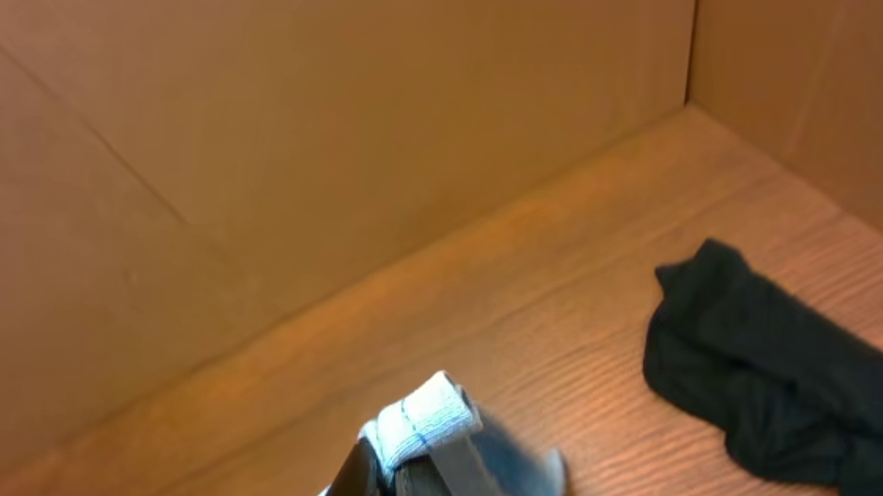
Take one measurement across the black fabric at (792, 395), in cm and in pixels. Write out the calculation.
Real size ≈ 16.5 cm
Edge pixels: (735, 459), (848, 335)
Size in pixels = sqrt((848 - 735)^2 + (459 - 335)^2) = 168 px
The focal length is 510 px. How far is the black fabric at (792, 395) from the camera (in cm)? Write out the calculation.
Distance = focal length * real size / size in pixels = 510 * 16.5 / 168 = 50.1 cm
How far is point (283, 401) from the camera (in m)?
0.71
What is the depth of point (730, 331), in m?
0.52
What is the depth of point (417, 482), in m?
0.07
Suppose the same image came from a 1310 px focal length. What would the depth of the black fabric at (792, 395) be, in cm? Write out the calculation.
Distance = focal length * real size / size in pixels = 1310 * 16.5 / 168 = 128.7 cm
